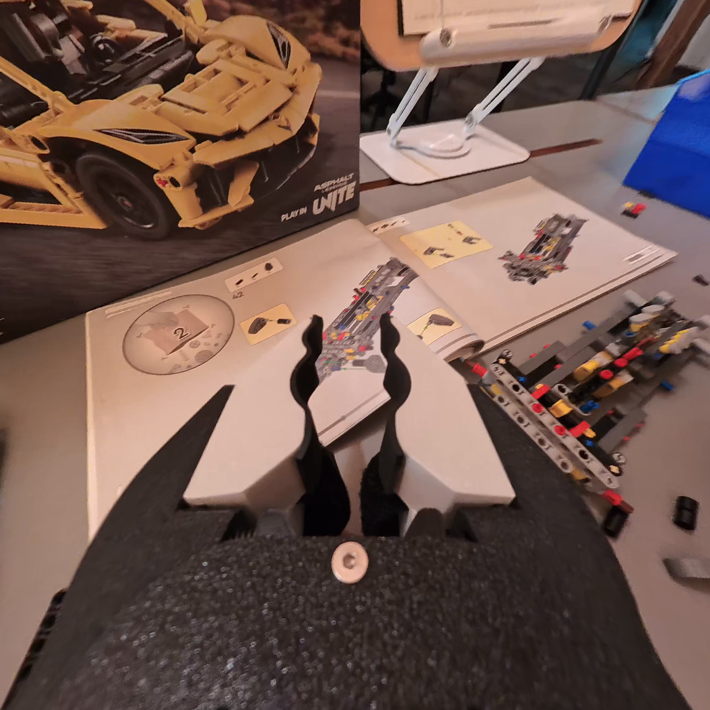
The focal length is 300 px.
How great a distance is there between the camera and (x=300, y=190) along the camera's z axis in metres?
0.296

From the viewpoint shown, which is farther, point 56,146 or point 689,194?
point 689,194

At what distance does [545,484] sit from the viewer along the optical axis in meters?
0.066

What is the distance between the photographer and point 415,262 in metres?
0.290

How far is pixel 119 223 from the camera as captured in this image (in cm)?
22.7

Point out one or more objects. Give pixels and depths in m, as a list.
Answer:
- yellow car [154,115]: 0.200 m
- white stand [442,154]: 0.431 m
- open paper instruction booklet [154,403]: 0.205 m

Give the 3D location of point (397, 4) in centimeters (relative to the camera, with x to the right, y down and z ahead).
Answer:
(3.7, -30.9, 26.3)

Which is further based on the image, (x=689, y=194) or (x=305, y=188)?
(x=689, y=194)

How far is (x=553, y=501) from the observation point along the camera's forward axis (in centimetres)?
6.3

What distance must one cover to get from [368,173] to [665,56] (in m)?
4.578

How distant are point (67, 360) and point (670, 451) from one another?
42.6 centimetres

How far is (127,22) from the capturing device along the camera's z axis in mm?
169

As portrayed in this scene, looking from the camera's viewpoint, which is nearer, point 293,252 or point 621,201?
point 293,252

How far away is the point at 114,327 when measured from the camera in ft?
0.801

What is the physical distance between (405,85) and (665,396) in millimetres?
3601

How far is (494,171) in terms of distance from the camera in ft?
1.372

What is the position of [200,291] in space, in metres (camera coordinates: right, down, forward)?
(-0.140, -0.057, 0.269)

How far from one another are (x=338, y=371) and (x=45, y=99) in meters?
0.232
